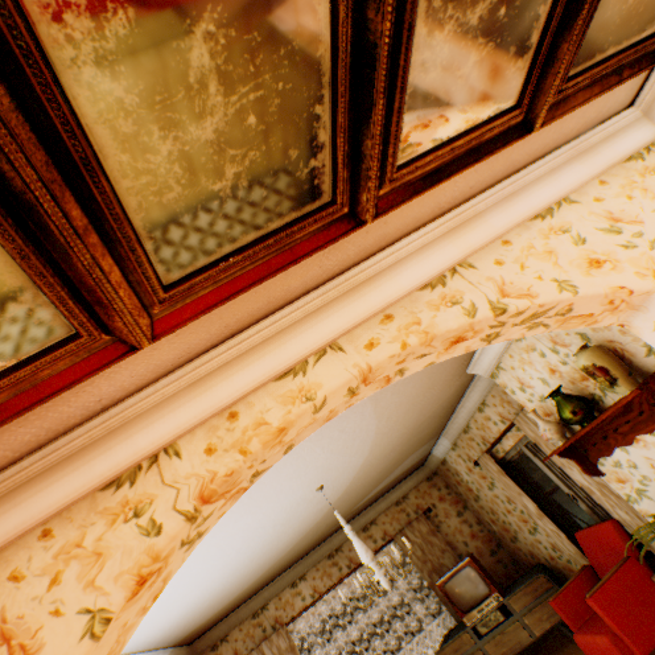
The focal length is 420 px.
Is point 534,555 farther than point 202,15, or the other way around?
point 534,555

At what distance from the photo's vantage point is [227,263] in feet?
4.80

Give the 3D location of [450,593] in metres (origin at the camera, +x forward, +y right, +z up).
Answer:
(6.34, 1.84, -4.01)

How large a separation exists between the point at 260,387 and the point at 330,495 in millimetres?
4059

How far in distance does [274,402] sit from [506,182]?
170cm

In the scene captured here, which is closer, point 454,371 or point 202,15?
point 202,15

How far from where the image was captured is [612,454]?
3.97m

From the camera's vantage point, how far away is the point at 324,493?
5.04 metres

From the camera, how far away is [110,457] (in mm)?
1577

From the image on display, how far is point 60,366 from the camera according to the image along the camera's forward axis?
1314mm

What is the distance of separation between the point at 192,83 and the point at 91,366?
0.92 meters

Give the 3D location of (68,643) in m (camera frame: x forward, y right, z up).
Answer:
(1.27, -0.84, -1.03)

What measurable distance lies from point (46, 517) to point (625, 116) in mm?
3605

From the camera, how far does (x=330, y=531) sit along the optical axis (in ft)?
24.5

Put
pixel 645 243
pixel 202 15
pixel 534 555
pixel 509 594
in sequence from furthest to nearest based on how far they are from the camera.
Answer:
pixel 534 555 → pixel 509 594 → pixel 645 243 → pixel 202 15

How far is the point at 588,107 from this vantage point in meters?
2.44

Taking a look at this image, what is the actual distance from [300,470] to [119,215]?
3.17m

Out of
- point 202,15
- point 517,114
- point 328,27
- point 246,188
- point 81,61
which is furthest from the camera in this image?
point 517,114

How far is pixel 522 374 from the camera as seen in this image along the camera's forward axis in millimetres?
4408

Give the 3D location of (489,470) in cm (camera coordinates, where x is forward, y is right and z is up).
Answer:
(641, 239, -215)

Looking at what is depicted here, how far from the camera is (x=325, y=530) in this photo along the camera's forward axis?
23.0ft

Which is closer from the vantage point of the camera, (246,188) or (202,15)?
(202,15)

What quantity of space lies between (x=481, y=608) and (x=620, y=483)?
3392 millimetres
